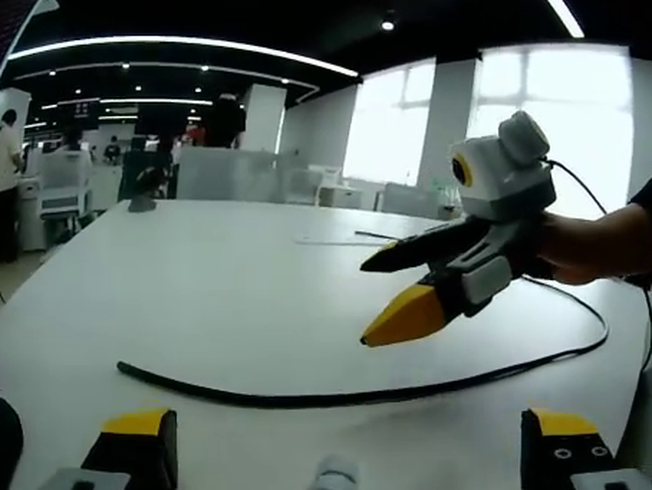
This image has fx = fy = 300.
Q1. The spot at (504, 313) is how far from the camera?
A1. 374 mm.

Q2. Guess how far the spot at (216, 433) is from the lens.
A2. 142 mm.

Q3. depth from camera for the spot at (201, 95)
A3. 6224 mm.

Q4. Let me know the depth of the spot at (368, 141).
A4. 4676 mm.

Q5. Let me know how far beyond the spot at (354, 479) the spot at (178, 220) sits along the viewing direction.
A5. 586 mm.

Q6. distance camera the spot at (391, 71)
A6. 4123 mm.

